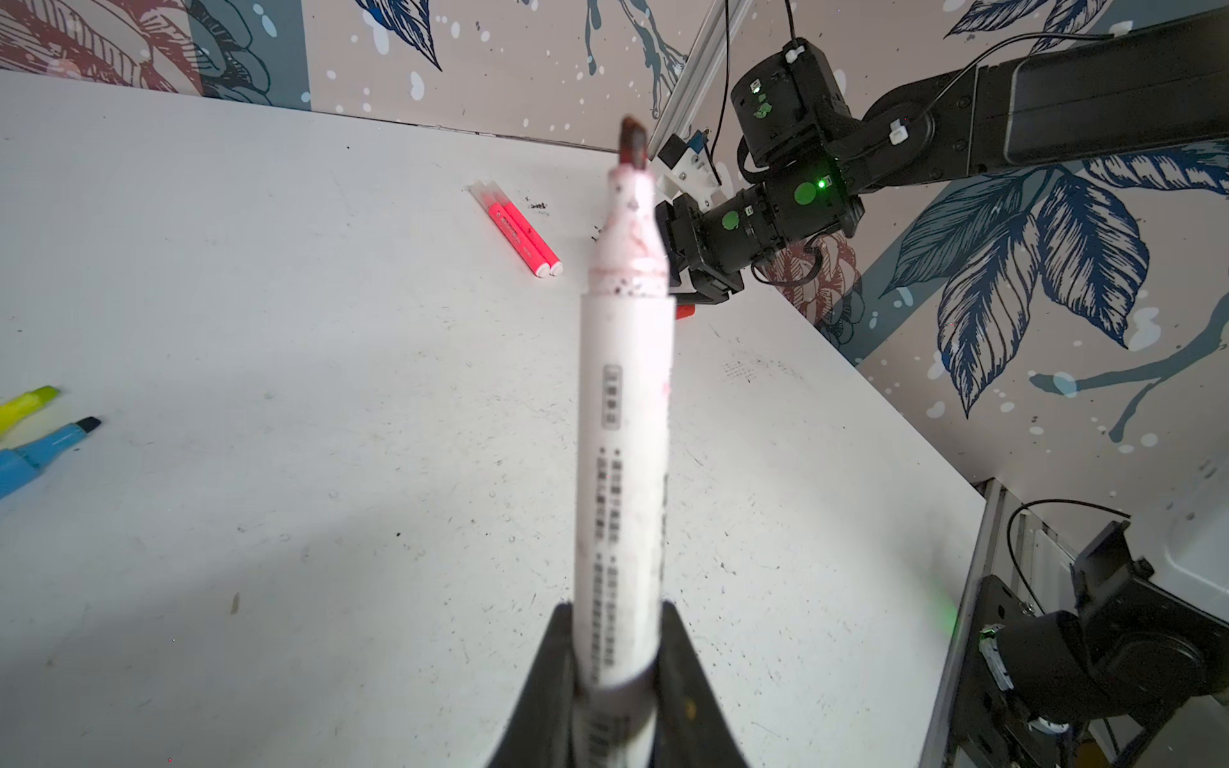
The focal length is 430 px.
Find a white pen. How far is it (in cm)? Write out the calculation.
Pixel: (629, 302)
Edges: (578, 441), (667, 445)
Span in the image = √((667 − 578)² + (445 − 441)²) = 89 px
Physical span ≈ 1.4 cm
Depth = focal length × physical span / span in the image = 430 × 1.4 / 89 = 6.8 cm
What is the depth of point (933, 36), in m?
0.524
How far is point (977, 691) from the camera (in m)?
0.327
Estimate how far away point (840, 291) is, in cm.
67.0
